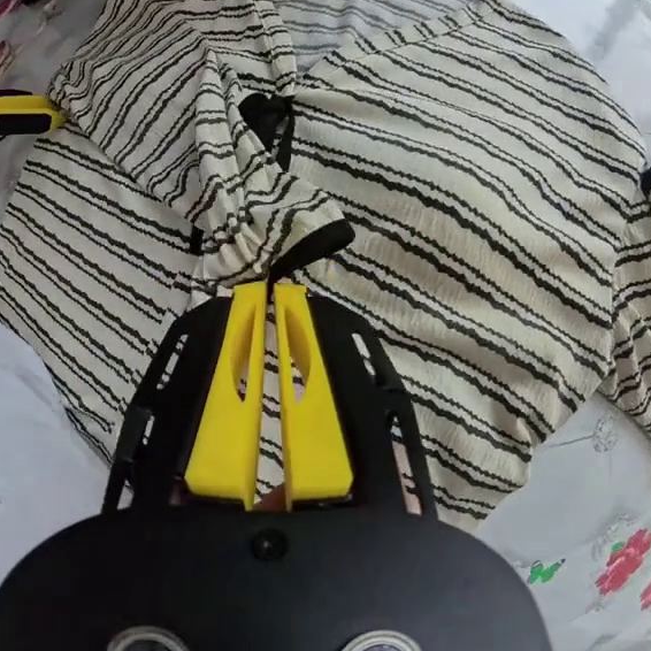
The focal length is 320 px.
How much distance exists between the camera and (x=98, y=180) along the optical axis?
23.2 centimetres

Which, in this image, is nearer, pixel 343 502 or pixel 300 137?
pixel 343 502

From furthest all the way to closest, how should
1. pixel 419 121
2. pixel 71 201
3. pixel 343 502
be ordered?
pixel 71 201 > pixel 419 121 > pixel 343 502

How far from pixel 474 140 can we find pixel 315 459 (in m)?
0.216

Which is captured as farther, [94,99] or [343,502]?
[94,99]

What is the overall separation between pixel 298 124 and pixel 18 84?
0.509m

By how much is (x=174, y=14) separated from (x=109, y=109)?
13.8cm

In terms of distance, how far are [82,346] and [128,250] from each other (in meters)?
0.102

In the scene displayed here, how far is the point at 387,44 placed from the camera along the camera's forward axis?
197 mm

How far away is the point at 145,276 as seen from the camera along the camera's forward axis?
0.231m

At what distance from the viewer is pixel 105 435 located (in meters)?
0.232

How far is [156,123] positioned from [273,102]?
0.100 meters

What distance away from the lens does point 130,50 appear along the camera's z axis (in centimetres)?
21.1

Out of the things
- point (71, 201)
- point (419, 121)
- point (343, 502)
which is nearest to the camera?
point (343, 502)

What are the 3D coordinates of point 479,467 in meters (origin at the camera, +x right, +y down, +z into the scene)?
(0.105, 0.094, 0.197)

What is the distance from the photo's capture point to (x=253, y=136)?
0.632ft

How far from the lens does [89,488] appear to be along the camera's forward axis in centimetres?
19.8

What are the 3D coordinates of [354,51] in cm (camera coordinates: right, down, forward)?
(3.4, -20.9, 19.6)

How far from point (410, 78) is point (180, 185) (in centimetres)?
19.7

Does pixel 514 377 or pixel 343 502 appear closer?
pixel 343 502

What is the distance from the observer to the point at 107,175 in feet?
0.757

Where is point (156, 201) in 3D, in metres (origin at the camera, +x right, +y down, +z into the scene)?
(-0.136, -0.101, 0.226)

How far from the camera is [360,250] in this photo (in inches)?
7.70
